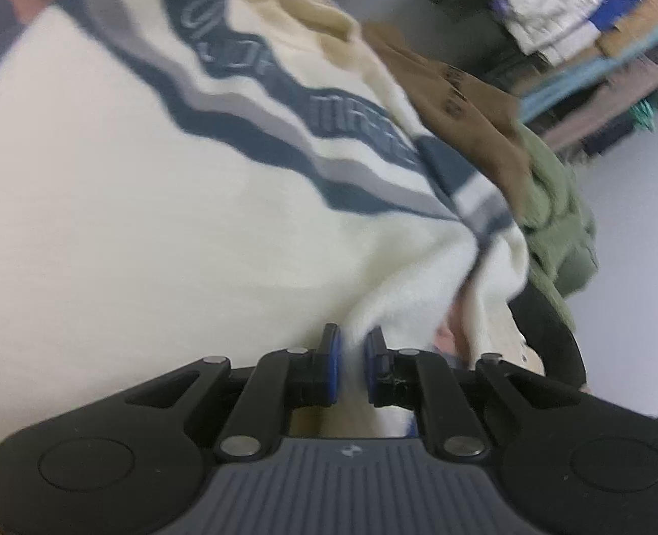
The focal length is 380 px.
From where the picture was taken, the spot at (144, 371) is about 0.144 meters away.
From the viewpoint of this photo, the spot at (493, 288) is 0.455 meters away.
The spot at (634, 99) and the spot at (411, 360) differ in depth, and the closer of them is the spot at (411, 360).
